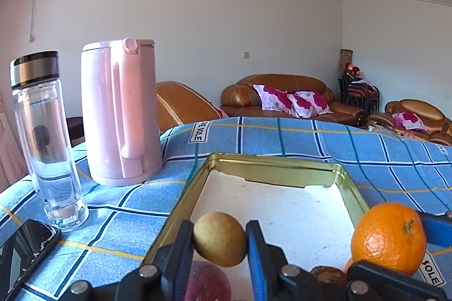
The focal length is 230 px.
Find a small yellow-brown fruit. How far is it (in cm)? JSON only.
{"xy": [219, 238], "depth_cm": 10.4}
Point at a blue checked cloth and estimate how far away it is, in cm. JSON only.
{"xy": [395, 153], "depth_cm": 38.4}
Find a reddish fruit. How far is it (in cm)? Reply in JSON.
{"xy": [204, 292], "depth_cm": 12.7}
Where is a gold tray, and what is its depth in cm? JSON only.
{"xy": [275, 165], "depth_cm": 32.6}
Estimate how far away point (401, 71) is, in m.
2.84
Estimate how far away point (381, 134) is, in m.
0.41
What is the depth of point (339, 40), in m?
3.60
